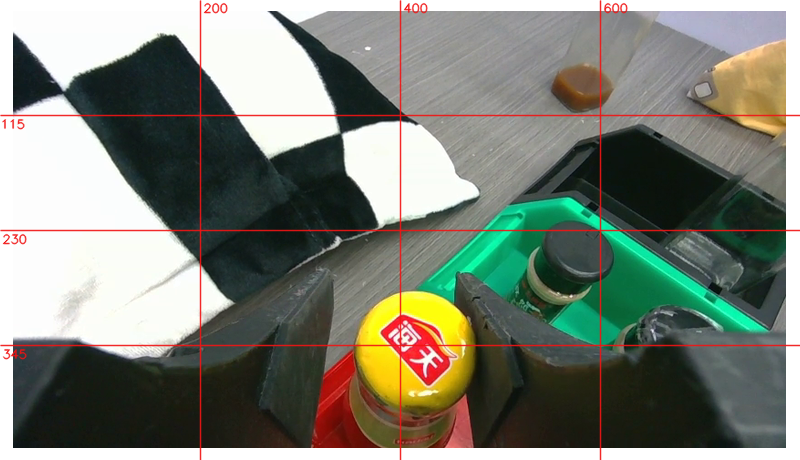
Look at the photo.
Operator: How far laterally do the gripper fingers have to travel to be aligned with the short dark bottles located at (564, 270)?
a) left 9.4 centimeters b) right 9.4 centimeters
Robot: b
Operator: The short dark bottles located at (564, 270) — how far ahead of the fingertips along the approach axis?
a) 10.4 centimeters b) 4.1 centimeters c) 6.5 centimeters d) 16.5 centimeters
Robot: b
